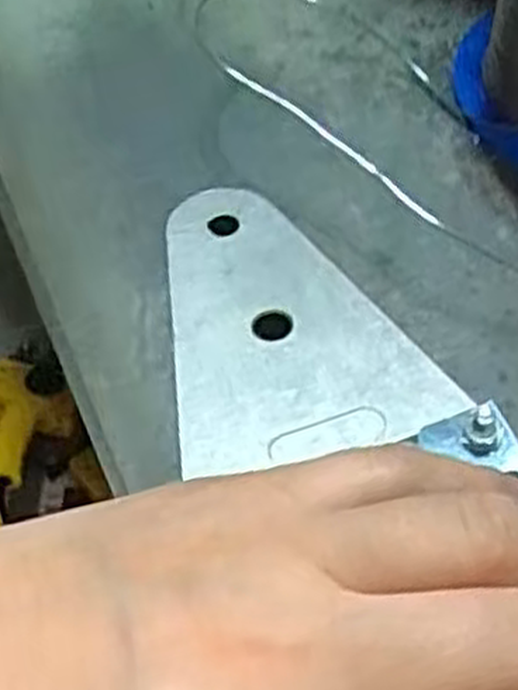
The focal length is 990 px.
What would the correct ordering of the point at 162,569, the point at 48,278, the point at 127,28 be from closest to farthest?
1. the point at 162,569
2. the point at 48,278
3. the point at 127,28

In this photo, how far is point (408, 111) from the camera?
286 millimetres

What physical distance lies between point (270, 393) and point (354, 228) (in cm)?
6.9

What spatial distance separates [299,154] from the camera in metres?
0.279

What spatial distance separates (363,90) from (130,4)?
0.078m

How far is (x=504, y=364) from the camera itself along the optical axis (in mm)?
244

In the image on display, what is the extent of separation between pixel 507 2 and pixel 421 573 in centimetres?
17.6

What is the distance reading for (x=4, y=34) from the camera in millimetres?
309

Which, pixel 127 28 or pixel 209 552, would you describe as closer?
pixel 209 552

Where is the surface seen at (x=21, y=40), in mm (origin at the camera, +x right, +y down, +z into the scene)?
(-69, -89, 306)

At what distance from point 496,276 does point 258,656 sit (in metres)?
0.146

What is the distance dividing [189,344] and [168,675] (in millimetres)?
102

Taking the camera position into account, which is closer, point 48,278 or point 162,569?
point 162,569

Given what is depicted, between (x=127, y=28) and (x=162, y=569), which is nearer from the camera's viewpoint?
(x=162, y=569)

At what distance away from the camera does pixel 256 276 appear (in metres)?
0.243

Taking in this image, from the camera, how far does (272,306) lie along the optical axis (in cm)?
23.5

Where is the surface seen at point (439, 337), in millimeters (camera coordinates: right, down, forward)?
(46, -2, 250)

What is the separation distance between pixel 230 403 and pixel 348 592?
0.078 m

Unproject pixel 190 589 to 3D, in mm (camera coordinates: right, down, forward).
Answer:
(-10, 37, 149)

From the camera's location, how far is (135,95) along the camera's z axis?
296mm

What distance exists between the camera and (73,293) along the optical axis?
0.264 m

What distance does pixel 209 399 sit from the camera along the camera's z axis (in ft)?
0.724

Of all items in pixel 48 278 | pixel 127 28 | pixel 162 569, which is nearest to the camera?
pixel 162 569
